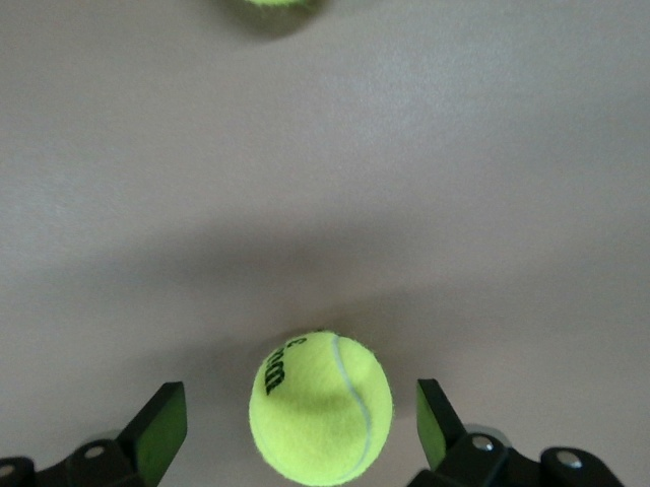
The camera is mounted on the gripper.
What is the distance between the camera and the point at (522, 36), in centimeters?
Answer:
18.5 centimetres
Tell me which of the point at (415, 460) and the point at (189, 121) sits nearer to the lens.
Answer:
the point at (189, 121)
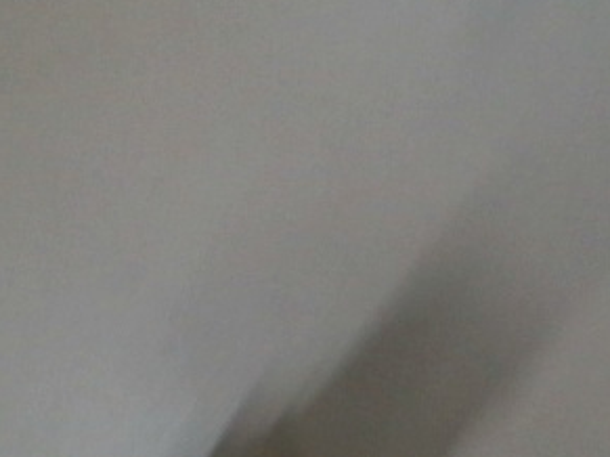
What is the distance between the camera and the point at (577, 437), in centimeters?
Answer:
41.4 centimetres
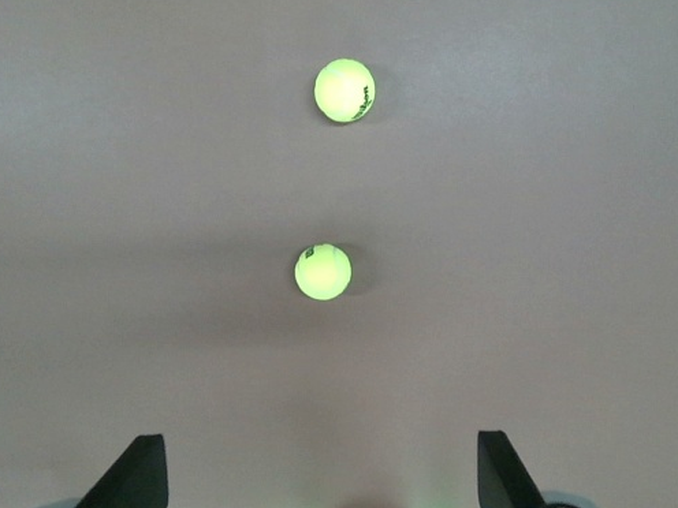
What is the distance between the camera and the point at (93, 283), in centimeters?
Answer:
70.4 centimetres
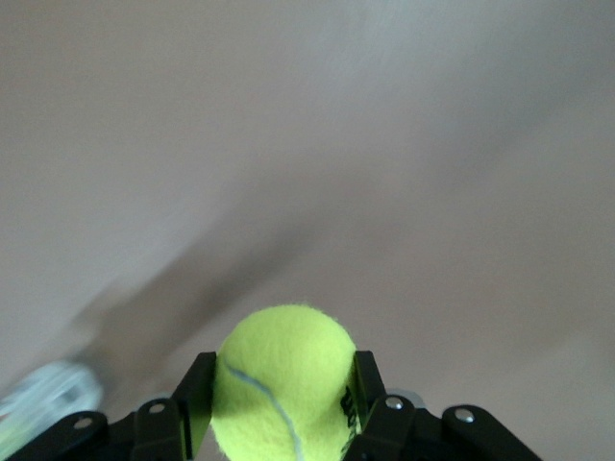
What is the distance between the camera and the point at (140, 111), in centimeters?
Answer:
35.5 centimetres
